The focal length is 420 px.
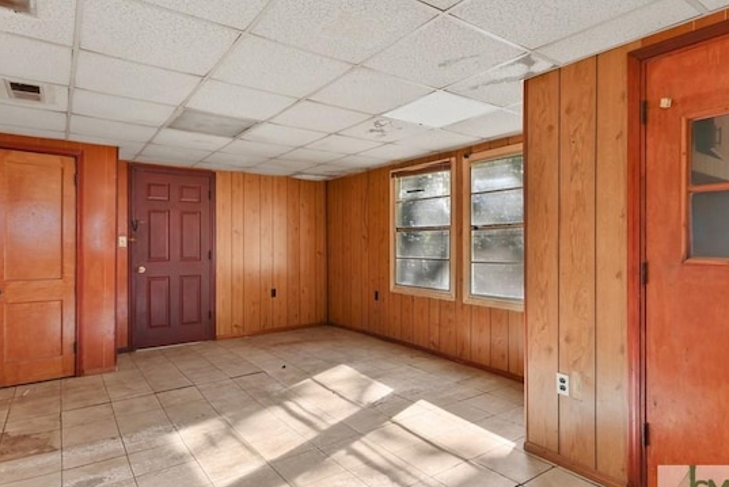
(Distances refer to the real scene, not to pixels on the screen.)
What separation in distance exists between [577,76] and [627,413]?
1.96 metres

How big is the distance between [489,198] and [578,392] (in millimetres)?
2469

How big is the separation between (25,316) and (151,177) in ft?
7.27

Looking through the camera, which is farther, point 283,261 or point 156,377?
point 283,261

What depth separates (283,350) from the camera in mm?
5466

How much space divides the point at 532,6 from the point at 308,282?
5668 mm

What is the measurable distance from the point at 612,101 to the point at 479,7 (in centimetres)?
103

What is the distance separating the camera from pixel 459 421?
326 cm

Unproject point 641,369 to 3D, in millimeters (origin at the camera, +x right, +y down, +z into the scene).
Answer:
(1494, 680, 2276)

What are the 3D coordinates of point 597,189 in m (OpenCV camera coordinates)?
(1.36, -0.32, 2.44)

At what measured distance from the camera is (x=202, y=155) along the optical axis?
5.05m

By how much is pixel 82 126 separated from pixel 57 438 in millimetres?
2615

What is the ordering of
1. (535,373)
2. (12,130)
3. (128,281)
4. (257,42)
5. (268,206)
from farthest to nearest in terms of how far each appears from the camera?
(268,206)
(128,281)
(12,130)
(535,373)
(257,42)

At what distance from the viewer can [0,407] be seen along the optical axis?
3.54 m

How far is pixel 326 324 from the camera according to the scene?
711 cm

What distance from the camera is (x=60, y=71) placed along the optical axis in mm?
2585

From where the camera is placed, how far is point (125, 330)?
5328 mm

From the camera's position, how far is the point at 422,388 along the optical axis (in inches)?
157

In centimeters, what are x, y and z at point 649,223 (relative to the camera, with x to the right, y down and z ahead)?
(153, -11, 225)

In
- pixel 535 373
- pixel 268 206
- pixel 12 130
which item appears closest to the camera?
pixel 535 373

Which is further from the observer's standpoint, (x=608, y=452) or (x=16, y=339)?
(x=16, y=339)

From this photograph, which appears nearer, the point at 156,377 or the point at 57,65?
the point at 57,65

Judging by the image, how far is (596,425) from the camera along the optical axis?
2.45 m
